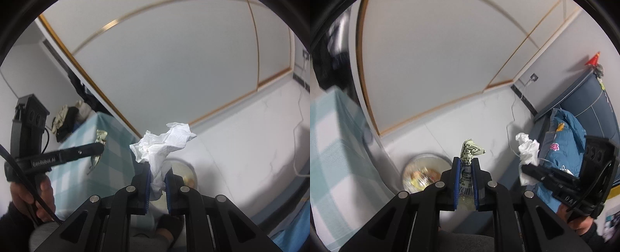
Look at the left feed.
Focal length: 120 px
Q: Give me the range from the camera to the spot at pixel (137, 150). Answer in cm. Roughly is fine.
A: 13 cm.
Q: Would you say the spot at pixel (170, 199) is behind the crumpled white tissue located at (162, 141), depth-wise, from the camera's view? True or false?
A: False.
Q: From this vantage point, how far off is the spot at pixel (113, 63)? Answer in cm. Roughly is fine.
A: 31 cm.
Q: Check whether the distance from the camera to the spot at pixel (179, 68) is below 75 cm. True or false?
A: True.
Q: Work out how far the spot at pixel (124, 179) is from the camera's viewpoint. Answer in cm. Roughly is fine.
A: 41 cm.
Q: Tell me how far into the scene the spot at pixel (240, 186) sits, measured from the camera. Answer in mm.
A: 418 mm.
